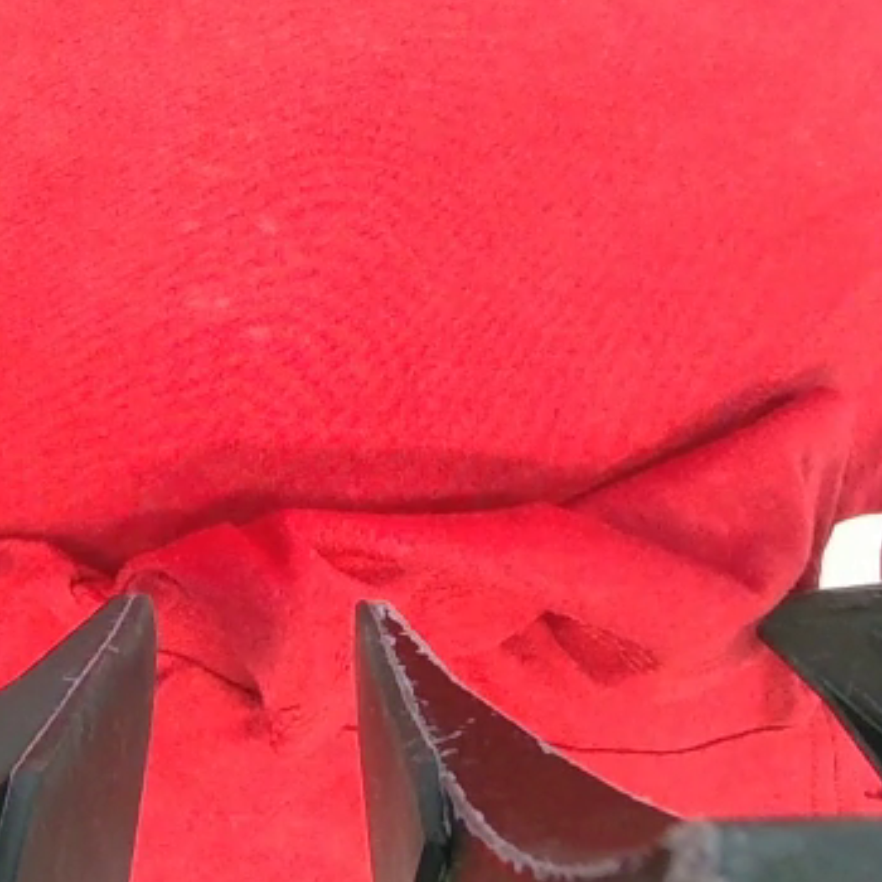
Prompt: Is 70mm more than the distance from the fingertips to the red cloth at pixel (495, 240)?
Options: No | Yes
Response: No

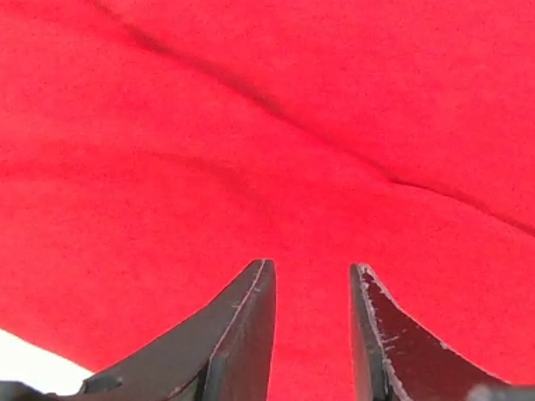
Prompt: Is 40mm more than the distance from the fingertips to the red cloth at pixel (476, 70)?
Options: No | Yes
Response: No

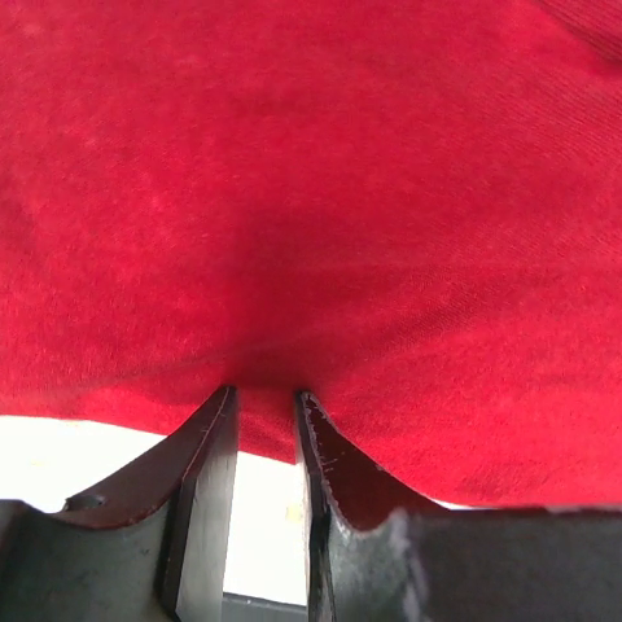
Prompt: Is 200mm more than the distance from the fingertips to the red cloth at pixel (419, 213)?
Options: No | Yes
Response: Yes

